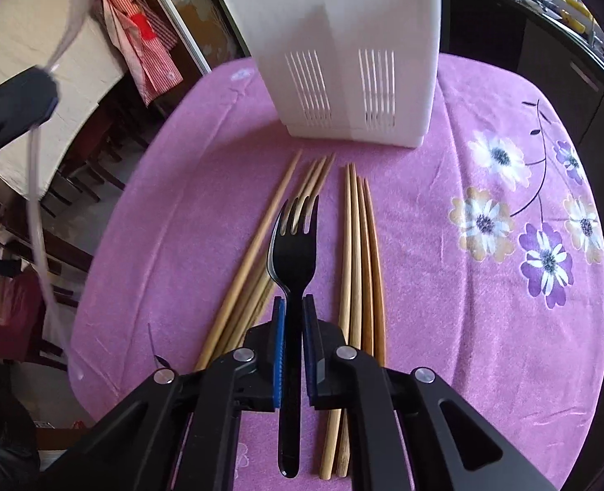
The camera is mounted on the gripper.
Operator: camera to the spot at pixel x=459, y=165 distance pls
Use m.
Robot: The camera is 0.185 metres from the spot at pixel x=459, y=165.
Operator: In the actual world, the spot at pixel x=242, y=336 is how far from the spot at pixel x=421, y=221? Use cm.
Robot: It's about 15.6 centimetres.
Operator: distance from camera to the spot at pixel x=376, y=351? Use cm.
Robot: Roughly 14.7 centimetres from the viewpoint.
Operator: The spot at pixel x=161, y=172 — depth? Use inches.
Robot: 10.7 inches from the camera.
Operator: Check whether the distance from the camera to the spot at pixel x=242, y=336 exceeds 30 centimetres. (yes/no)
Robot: no
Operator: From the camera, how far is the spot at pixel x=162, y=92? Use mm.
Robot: Looks like 881 millimetres.
